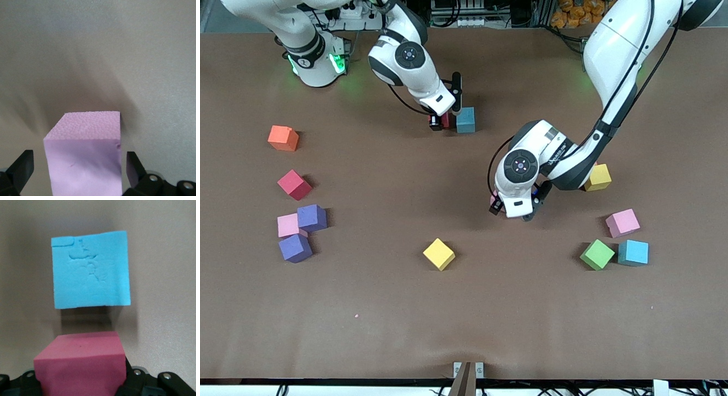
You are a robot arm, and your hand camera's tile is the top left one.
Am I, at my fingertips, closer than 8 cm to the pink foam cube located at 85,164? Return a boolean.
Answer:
true
